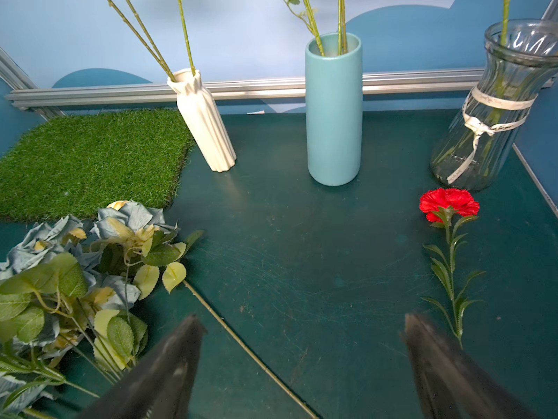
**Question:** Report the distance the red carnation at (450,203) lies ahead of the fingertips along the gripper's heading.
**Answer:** 0.245 m

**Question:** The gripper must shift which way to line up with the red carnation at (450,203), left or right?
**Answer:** Right

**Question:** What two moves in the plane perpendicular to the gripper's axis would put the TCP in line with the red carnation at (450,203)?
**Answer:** Right: 0.220 m / down: 0.073 m

